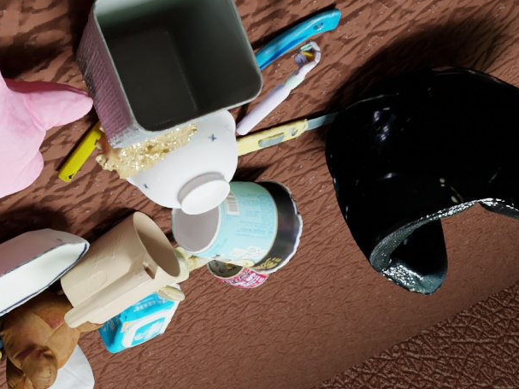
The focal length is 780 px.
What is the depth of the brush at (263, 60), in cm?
66.2
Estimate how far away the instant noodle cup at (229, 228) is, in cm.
87.9
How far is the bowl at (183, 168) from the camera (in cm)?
74.0
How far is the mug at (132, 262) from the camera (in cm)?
82.7
